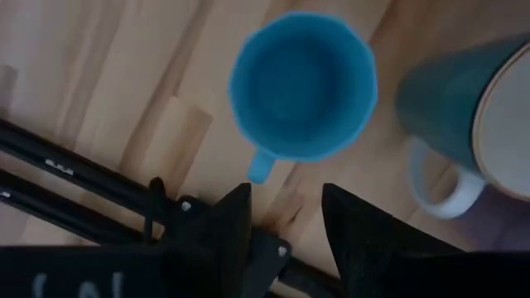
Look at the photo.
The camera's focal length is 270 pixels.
Q1. What's the move from fingertips to the teal mug @ x=462, y=93, per gripper axis in cm?
A1. Right by 10.2 centimetres; up by 3.5 centimetres; forward by 5.9 centimetres

Q2. Compute the x-y correction (tool frame, no approach) needed to point the gripper at the blue mug @ x=302, y=88. I need it in cm.
A2. Right by 2.2 centimetres; up by 2.6 centimetres

Q3. Range to the blue mug @ x=302, y=88 in cm?
A3. 24.6 centimetres

